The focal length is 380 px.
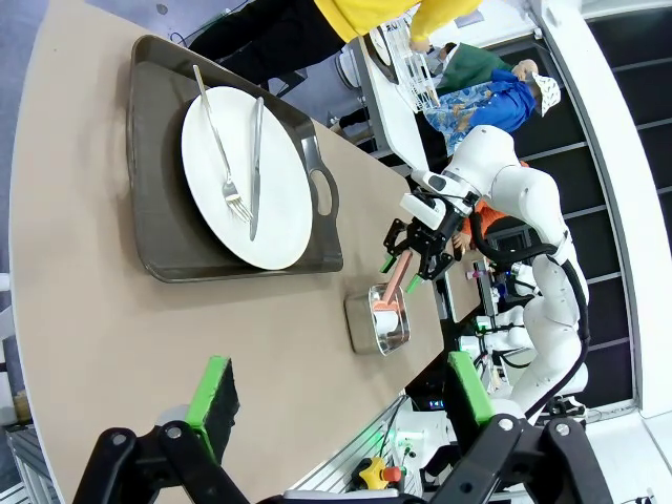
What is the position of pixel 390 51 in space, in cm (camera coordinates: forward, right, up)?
(146.2, 23.6, 88.0)

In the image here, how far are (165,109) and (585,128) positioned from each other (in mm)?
4687

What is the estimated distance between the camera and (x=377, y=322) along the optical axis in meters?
0.68

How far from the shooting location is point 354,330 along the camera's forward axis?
652 mm

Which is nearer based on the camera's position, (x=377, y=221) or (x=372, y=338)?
(x=372, y=338)

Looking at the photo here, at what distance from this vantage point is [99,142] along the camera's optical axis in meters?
0.31

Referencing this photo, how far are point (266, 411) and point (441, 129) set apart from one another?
208.4 cm

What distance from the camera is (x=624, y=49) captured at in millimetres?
3130

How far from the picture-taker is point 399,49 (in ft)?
5.36

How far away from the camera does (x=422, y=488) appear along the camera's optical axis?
1131mm

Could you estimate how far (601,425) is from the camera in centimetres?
336.2

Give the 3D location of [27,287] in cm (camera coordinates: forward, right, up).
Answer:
(22.3, -23.4, -2.3)

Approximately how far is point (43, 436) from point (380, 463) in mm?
815

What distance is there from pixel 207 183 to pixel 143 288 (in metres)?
0.15

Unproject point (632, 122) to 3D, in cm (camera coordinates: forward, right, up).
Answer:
(317.6, 336.7, 152.9)

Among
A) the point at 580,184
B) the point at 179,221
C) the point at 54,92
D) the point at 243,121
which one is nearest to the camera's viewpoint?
the point at 54,92

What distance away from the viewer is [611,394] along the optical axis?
11.500ft

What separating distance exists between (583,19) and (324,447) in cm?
531.9

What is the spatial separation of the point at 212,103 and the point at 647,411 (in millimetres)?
4952

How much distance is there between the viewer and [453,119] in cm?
202.0

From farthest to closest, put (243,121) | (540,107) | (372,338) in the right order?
(540,107) > (372,338) > (243,121)

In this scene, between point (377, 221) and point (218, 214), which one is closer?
point (218, 214)

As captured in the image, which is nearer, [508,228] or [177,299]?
[177,299]
